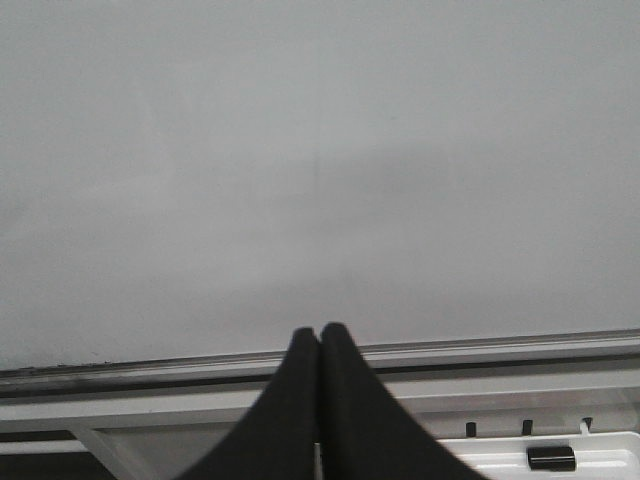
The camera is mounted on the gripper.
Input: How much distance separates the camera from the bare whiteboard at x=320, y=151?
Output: 21.8 centimetres
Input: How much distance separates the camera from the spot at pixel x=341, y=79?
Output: 19.7 centimetres
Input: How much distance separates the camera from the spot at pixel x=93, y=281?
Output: 28.2 centimetres
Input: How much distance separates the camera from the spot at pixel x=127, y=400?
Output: 36.8 centimetres
